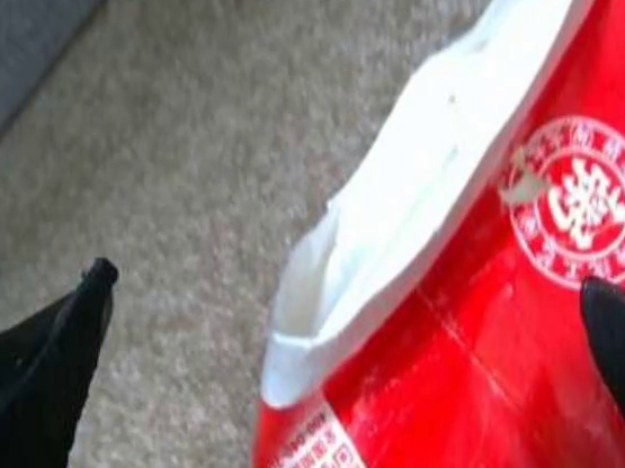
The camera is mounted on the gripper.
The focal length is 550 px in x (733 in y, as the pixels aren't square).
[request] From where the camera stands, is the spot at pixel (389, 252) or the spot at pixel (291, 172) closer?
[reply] the spot at pixel (389, 252)
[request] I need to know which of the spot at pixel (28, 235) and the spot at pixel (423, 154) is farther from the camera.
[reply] the spot at pixel (28, 235)
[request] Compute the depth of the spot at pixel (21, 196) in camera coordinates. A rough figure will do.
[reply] 8 inches
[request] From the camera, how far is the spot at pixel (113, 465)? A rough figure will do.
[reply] 7 inches
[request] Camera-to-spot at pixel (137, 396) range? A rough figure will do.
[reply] 7 inches
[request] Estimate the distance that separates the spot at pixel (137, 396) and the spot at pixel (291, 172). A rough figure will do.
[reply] 3 inches
